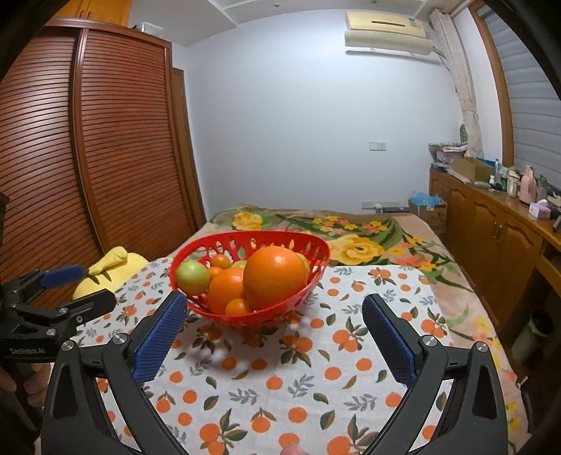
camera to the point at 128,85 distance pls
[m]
about 0.751 metres

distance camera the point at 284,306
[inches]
about 9.0 inches

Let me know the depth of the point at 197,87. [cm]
about 193.2 centimetres

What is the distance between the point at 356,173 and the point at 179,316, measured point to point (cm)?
about 217.9 centimetres

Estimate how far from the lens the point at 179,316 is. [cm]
about 9.9 centimetres

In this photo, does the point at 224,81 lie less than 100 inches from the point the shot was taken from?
yes

